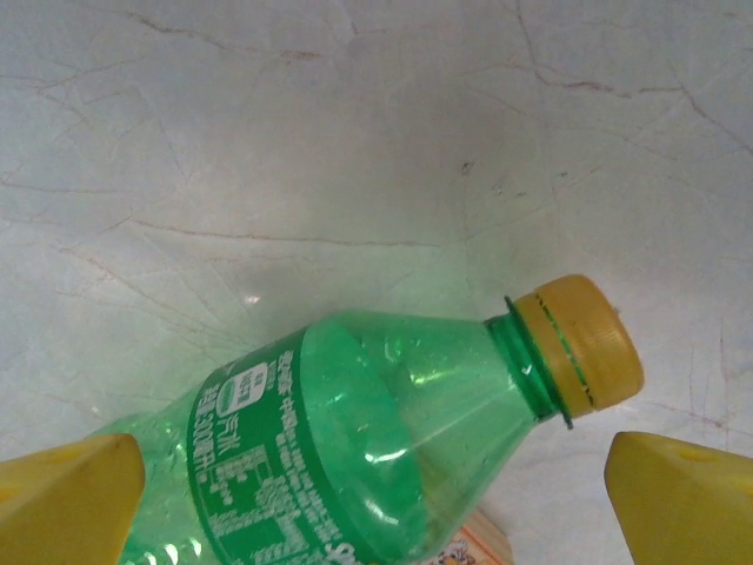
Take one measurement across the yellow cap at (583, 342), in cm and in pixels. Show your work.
Physical size: about 1.8 cm
Edge pixels: (546, 362), (621, 323)
Apparent size = sqrt((621 - 546)^2 + (362 - 323)^2) = 85 px
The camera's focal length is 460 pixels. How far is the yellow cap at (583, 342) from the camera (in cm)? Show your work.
Distance from the camera = focal length * physical size / apparent size = 460 * 1.8 / 85 = 9.7 cm
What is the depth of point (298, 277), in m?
0.137
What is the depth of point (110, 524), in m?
0.083
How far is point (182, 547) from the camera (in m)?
0.103
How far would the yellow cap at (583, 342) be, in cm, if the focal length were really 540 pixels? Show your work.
Distance from the camera = focal length * physical size / apparent size = 540 * 1.8 / 85 = 11.4 cm
